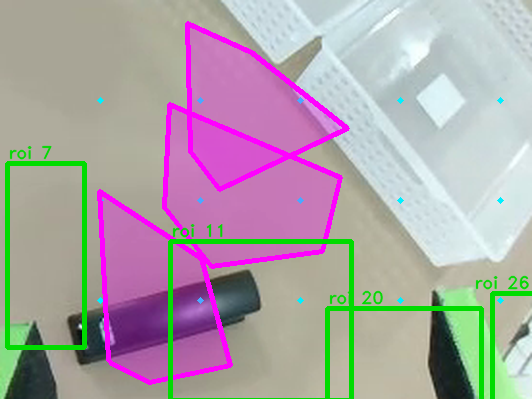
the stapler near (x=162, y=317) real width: 31mm
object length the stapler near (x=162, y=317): 119mm
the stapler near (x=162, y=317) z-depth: 416mm
